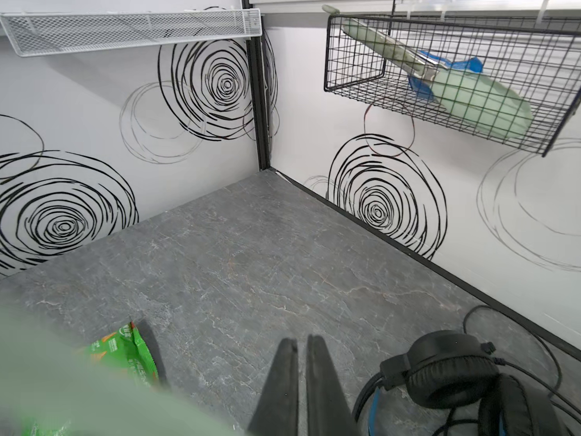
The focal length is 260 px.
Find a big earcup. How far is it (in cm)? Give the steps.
Pixel: (515, 407)
Opposite edges: (479, 405), (551, 405)
Size in pixels = 551 - 479 = 72 px
Physical size ~ 7.4 cm
Distance = focal length * physical size / size in pixels = 260 * 7.4 / 72 = 26.7 cm
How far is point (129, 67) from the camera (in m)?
0.572
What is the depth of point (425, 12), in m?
0.382
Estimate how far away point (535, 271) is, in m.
0.425
